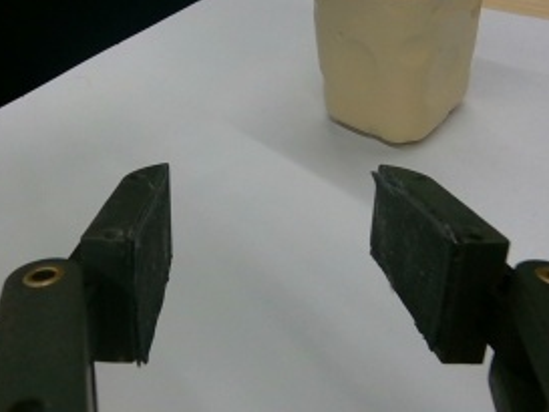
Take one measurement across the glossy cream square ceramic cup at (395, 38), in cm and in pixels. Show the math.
Actual size: about 9.6 cm
Edges: (316, 38), (475, 38)
Size in pixels = 475 - 316 = 159 px
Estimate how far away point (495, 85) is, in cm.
31.9
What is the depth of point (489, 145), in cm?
27.9
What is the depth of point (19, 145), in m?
0.412
